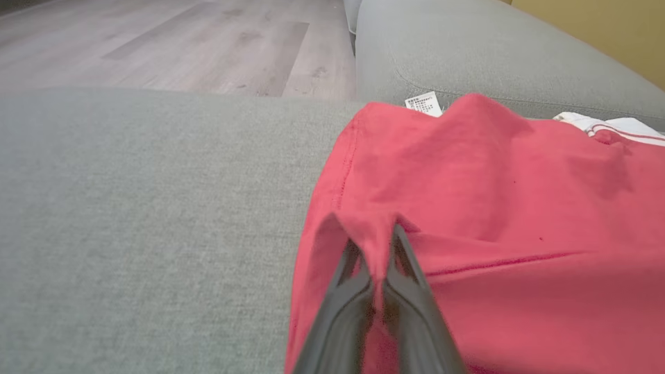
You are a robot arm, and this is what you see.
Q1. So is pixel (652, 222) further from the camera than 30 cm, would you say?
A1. nope

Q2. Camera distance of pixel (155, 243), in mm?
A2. 167 mm

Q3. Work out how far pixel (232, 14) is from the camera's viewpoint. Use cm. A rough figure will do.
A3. 211 cm

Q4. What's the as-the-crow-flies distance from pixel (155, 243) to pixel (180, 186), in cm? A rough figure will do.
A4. 4 cm

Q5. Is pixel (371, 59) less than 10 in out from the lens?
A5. nope

